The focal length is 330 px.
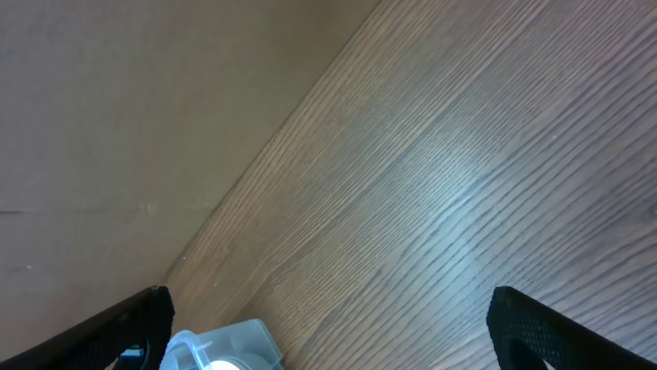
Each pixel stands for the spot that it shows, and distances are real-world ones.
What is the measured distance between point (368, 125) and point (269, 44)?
0.518ft

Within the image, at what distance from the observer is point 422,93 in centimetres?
40.7

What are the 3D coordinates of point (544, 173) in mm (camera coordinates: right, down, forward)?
(225, -11, 340)

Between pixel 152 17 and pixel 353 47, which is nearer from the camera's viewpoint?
pixel 152 17

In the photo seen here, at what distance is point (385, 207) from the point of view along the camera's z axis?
0.422 meters

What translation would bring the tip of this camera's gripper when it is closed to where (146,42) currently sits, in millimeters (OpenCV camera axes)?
(-162, -162, 204)

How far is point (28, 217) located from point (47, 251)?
0.074 meters

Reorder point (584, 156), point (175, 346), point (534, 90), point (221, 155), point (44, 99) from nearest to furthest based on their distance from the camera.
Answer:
point (44, 99) → point (584, 156) → point (534, 90) → point (175, 346) → point (221, 155)

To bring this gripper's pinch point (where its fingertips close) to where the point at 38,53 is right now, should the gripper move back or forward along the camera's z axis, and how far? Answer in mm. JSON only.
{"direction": "forward", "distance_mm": 160}

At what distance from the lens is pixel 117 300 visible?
23.10 inches

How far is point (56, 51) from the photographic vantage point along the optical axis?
0.261m

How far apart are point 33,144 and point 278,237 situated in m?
0.304

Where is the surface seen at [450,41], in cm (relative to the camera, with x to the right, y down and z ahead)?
(14.8, -16.9, 39.4)

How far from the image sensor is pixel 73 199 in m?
0.374

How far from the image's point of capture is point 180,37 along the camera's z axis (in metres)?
0.315

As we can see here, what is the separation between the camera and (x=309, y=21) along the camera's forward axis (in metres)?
0.398

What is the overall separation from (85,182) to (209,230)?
0.234 meters

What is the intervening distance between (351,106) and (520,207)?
23.9 centimetres

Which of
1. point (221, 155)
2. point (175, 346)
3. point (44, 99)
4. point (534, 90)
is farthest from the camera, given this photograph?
point (221, 155)

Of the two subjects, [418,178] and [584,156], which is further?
[418,178]

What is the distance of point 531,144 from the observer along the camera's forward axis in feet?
1.140

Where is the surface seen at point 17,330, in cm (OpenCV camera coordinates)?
(-44.5, 21.2, 47.8)

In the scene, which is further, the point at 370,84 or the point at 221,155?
the point at 221,155

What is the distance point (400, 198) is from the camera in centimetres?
41.3

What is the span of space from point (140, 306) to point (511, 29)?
1.397 feet

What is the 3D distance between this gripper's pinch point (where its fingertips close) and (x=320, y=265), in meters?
0.377

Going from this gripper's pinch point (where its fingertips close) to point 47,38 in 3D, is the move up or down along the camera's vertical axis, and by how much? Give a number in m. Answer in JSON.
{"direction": "up", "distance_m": 0.145}
